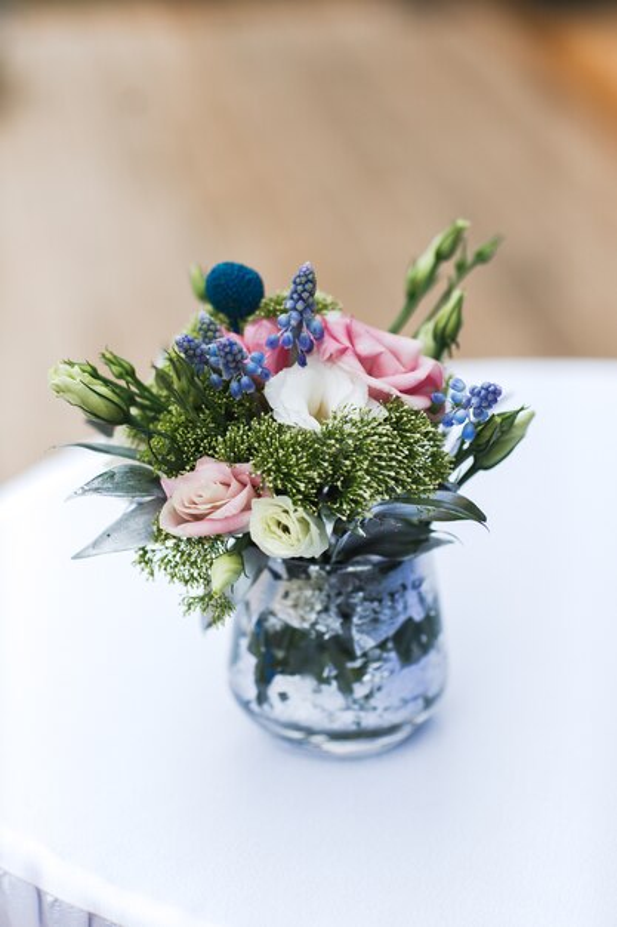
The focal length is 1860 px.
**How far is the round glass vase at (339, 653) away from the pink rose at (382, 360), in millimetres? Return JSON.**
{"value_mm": 139}

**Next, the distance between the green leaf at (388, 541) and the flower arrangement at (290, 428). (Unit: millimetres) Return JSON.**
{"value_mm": 86}

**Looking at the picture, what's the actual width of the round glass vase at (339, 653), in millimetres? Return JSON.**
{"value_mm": 96}

